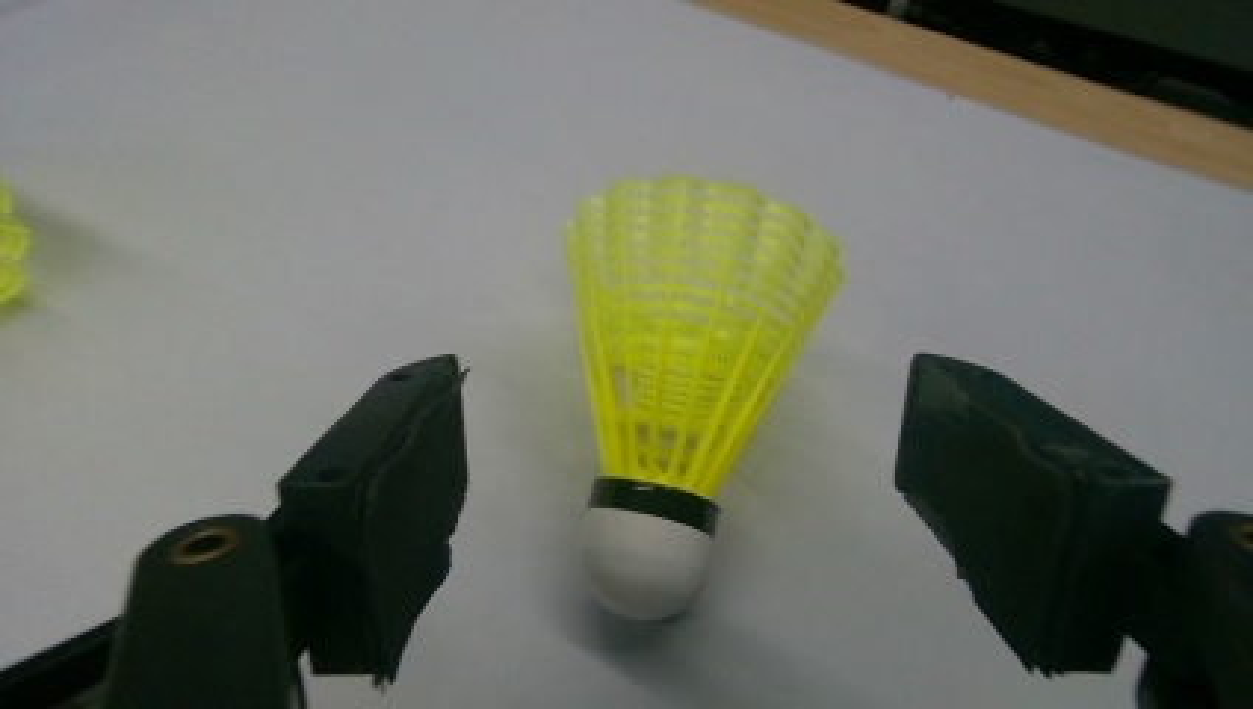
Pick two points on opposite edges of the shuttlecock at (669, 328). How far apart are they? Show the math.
Actual size ~ 7.0 cm
Edges: (586, 513), (733, 188)
Apparent size = sqrt((733 - 586)**2 + (513 - 188)**2) = 357 px
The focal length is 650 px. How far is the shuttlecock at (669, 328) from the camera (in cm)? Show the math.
Depth = focal length * actual size / apparent size = 650 * 7.0 / 357 = 12.7 cm
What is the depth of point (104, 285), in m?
0.178
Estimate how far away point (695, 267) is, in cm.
12.5
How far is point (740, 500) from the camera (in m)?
0.152
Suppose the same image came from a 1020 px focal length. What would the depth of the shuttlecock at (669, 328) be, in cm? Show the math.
Depth = focal length * actual size / apparent size = 1020 * 7.0 / 357 = 20.0 cm
